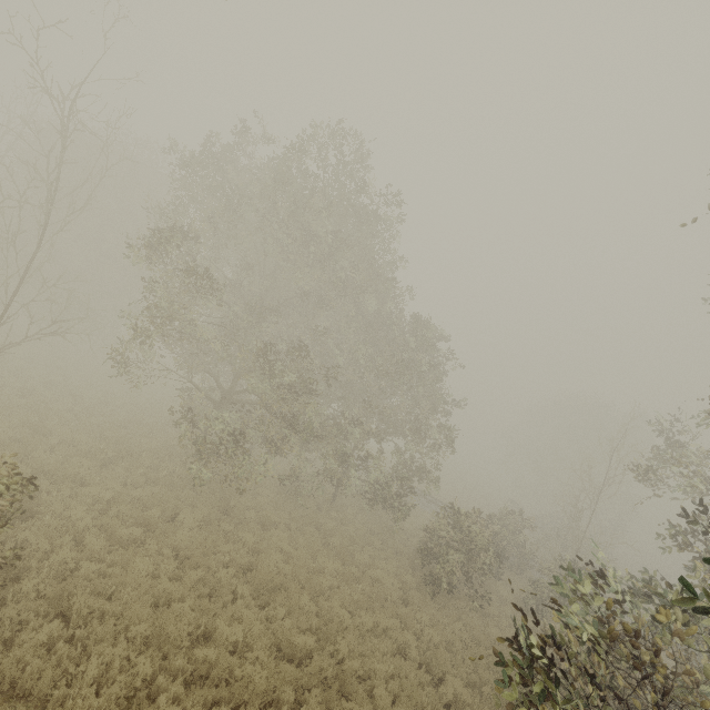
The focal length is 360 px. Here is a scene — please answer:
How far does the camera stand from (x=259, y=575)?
10.5m

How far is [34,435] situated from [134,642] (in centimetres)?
1001

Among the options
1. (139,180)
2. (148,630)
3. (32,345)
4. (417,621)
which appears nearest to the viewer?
(148,630)

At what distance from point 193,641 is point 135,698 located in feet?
5.91

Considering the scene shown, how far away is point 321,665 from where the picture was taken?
8.88 meters

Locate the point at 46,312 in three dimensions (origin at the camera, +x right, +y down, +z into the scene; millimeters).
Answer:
(-21527, -2976, 24734)

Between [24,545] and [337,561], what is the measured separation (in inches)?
384

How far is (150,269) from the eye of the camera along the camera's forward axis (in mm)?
12266

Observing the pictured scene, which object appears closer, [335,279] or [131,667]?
[131,667]

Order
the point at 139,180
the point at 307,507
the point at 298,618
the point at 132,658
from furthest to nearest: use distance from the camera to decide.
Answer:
the point at 139,180, the point at 307,507, the point at 298,618, the point at 132,658

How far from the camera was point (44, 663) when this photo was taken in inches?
244

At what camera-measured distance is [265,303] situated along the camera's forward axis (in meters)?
17.8

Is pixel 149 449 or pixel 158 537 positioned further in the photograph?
pixel 149 449

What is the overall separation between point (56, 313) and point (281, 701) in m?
29.8

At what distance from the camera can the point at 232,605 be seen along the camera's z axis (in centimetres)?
979

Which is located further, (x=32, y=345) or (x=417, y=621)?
(x=32, y=345)

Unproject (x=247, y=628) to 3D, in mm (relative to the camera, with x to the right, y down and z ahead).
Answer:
(-2667, 6812, 8844)

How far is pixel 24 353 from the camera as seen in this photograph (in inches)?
826

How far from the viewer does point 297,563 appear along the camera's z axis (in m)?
12.1

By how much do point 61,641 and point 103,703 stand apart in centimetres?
149

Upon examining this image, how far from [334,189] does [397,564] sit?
1691 centimetres

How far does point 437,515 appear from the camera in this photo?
53.9ft

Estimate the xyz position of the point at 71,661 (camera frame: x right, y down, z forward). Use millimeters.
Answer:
(-5255, 5687, 6582)
